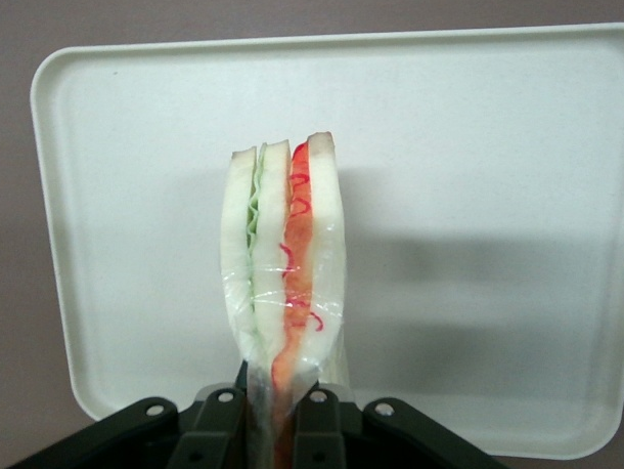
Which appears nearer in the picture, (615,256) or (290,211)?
(290,211)

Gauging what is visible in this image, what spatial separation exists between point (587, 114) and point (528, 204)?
59 millimetres

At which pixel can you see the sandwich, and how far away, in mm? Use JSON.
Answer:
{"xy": [283, 295], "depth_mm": 134}

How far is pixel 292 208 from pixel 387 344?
15.8cm

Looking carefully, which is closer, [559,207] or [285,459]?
[285,459]

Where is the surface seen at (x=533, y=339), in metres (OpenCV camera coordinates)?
(0.143, 0.068, 0.253)

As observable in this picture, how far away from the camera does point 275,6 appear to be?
0.237 meters

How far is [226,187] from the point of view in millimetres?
156

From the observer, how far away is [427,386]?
0.268 m

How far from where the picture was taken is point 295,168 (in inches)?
6.08

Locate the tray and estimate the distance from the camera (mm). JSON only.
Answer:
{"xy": [494, 141], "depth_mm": 234}

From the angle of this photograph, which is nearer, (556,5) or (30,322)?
(556,5)

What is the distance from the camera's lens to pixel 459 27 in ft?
0.741

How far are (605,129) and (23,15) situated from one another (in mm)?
365

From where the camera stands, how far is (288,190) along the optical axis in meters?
0.150

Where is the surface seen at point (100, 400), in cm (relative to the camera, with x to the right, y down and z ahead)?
(-16.2, 12.8, 30.2)

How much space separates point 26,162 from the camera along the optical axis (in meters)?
0.277

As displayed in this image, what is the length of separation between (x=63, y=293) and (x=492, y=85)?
0.316 metres

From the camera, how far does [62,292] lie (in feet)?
0.932
